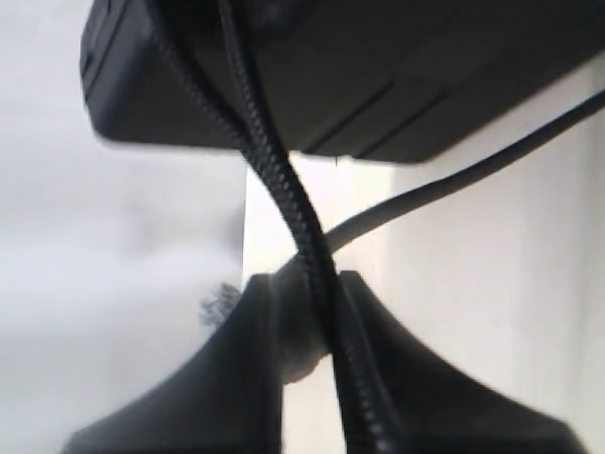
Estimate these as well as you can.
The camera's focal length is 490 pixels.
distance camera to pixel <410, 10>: 6.7 inches
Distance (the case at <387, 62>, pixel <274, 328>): 5.5 inches
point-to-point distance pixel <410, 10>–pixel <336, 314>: 4.6 inches
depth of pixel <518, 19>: 7.6 inches
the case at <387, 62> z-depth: 7.7 inches
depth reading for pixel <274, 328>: 3.6 inches
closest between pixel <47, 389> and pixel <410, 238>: pixel <410, 238>
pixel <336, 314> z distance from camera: 4.1 inches
